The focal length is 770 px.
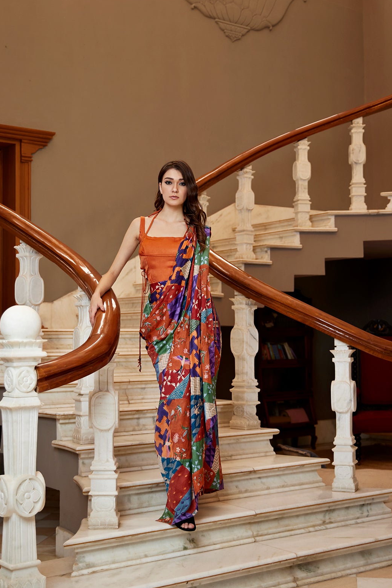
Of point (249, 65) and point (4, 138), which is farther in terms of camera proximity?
point (249, 65)

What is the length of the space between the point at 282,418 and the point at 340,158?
2908 millimetres

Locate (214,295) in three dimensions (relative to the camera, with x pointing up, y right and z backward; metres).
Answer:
(-0.01, 0.13, -5.41)

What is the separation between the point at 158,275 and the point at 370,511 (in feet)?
5.25

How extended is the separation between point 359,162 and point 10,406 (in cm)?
407

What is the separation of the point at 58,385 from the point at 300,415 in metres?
4.61

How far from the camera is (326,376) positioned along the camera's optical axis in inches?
309

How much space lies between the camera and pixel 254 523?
330 cm

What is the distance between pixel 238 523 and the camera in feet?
10.6

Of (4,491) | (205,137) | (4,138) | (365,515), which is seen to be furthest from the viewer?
(205,137)

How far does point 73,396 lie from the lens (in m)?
4.07

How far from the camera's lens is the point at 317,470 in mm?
4016

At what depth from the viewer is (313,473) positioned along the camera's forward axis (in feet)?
12.7

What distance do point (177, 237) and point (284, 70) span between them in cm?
497

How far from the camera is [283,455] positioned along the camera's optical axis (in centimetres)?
469

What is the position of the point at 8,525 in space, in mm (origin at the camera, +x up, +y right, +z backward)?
(-762, -619, -2540)

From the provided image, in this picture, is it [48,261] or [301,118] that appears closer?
[48,261]

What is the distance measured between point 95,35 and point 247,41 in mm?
1695

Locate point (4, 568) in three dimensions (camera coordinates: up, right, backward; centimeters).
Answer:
(-92, -64, -257)

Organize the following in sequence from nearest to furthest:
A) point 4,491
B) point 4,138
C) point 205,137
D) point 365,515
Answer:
point 4,491, point 365,515, point 4,138, point 205,137

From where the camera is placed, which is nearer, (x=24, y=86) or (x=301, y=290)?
(x=24, y=86)

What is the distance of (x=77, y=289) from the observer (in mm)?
6159

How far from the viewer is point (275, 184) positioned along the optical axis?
7.57 metres
